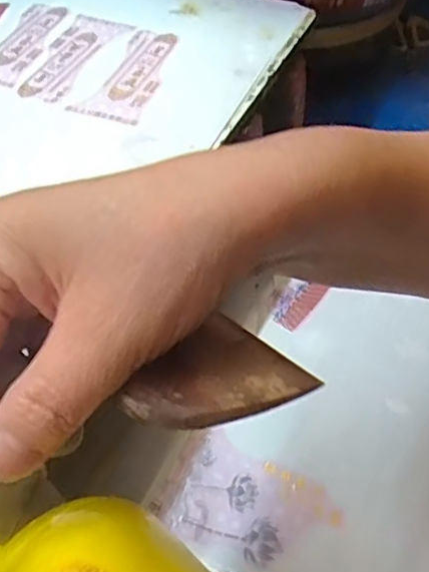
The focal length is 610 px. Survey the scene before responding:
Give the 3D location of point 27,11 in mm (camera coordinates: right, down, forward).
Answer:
(-150, -222, 509)

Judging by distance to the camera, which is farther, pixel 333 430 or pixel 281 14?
pixel 281 14

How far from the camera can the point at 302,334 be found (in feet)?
1.445

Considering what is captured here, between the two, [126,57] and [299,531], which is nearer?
[299,531]

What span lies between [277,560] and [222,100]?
292 mm

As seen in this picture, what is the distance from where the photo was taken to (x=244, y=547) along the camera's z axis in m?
0.360

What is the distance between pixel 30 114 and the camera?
0.421m

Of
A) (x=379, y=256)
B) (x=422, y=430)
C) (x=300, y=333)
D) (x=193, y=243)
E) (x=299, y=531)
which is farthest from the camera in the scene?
(x=300, y=333)

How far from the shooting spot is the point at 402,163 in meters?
0.217

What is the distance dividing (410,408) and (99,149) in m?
0.267

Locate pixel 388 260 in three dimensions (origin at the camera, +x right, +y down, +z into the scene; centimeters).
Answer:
(7.1, -1.0, 24.5)

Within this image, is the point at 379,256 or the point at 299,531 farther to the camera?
the point at 299,531

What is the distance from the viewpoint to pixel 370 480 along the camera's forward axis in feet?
1.245

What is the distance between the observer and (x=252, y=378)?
0.196 metres

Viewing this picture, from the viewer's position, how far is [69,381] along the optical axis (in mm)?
183

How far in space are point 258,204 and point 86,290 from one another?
0.056 m

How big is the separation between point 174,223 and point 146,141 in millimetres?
229

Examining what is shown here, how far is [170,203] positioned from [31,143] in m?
0.252

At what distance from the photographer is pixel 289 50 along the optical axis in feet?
1.471

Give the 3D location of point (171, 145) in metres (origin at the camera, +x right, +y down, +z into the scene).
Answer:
(-0.026, -0.088, 0.386)

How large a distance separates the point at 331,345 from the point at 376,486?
103 mm

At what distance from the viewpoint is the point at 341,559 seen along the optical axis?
0.354 m

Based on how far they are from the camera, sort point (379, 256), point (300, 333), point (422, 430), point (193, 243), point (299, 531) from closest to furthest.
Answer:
point (193, 243) → point (379, 256) → point (299, 531) → point (422, 430) → point (300, 333)
